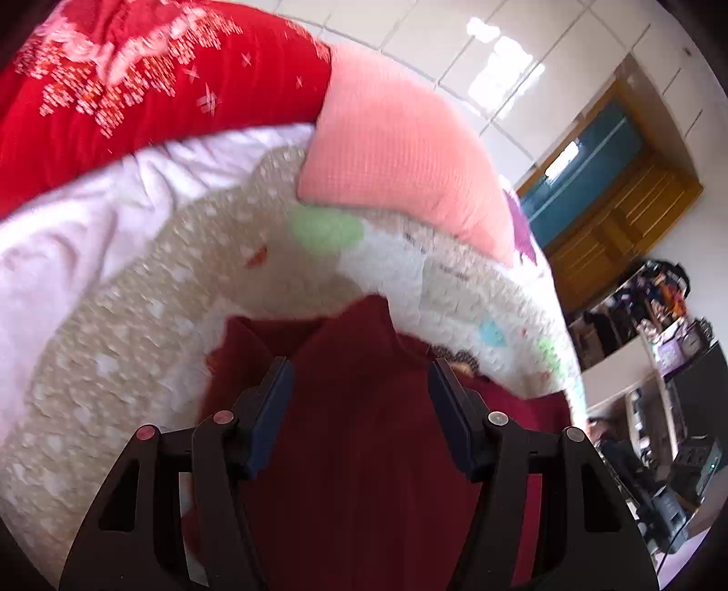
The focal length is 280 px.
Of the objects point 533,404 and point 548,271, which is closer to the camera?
point 533,404

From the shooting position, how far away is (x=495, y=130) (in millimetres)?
1474

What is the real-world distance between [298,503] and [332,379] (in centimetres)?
9.0

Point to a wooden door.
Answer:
(628, 196)

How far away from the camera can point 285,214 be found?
0.287m

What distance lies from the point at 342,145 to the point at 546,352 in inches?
17.84

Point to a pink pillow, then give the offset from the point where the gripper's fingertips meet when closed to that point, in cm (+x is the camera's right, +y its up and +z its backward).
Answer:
(401, 150), offset (5.1, 21.7, -18.0)

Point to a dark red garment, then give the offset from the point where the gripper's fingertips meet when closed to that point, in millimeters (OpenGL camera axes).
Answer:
[364,409], offset (3, -44, -56)

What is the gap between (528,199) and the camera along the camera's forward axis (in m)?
2.499

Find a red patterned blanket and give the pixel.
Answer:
(137, 82)

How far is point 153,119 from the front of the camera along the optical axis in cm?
18.7

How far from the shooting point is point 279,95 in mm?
328

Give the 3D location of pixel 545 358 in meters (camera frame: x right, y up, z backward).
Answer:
(0.312, -0.103, -0.388)

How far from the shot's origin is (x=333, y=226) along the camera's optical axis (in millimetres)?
308

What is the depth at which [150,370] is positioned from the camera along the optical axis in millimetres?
142

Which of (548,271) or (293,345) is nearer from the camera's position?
(293,345)

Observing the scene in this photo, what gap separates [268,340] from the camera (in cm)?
18.2

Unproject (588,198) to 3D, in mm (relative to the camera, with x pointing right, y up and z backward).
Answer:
(2585, 1125, -2242)

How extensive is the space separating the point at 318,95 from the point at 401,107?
0.179 m

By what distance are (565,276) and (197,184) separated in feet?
9.954

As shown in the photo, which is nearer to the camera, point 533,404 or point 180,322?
point 180,322
